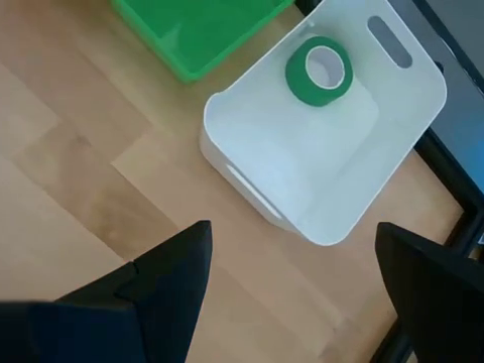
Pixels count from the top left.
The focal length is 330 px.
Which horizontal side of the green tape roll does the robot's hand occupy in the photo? Left
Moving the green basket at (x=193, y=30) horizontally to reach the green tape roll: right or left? Right
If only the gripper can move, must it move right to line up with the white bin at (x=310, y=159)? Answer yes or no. Yes
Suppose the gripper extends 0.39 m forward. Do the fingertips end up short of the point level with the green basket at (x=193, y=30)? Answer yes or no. No
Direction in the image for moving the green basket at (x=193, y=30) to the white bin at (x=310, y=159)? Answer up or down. Down
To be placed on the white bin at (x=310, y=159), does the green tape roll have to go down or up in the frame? Down
